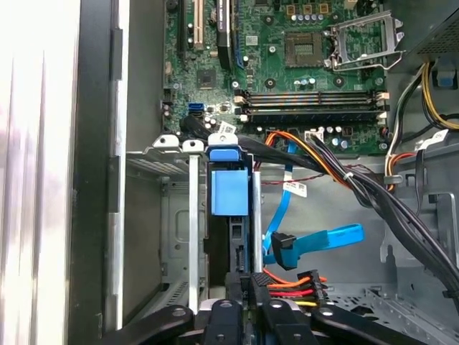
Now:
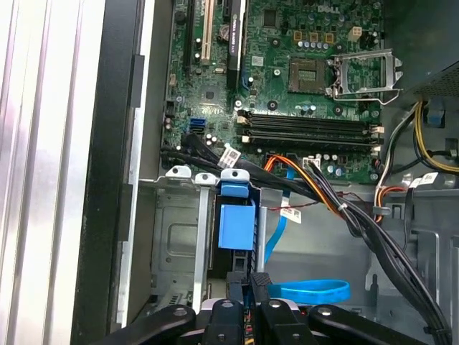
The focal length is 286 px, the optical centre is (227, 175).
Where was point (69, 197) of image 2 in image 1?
hidden
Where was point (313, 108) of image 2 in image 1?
[312, 81]
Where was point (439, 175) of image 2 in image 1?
[449, 132]
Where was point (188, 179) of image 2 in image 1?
[176, 148]
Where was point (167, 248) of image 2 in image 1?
[175, 235]
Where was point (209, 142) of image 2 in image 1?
[208, 125]
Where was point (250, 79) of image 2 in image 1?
[245, 58]
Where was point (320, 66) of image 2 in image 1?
[317, 38]
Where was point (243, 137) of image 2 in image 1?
[241, 116]
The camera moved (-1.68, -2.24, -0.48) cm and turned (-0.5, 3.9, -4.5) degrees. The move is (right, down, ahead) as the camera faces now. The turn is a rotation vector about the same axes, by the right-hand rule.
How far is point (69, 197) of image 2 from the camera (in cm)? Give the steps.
In image 1: hidden, so can't triangulate
Depth ≈ 32.9 cm
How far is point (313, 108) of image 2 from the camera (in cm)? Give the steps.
In image 1: (312, 81)
Lens distortion: small
With the camera's turn undone = (312, 81) rotated by (0.5, -3.9, 4.5) degrees = (298, 86)
Parallax in y = 86 − 108 = -22 px
Pixels from centre = 86 − 175 = -89 px
Depth = (focal length × move down − pixels from centre × move ahead) ÷ parallax = (286 × (-2.24) − (-89) × (-0.48)) ÷ (-22) = (-640.64 − 42.72) ÷ (-22) = -683.36 ÷ (-22) = 31.1 cm
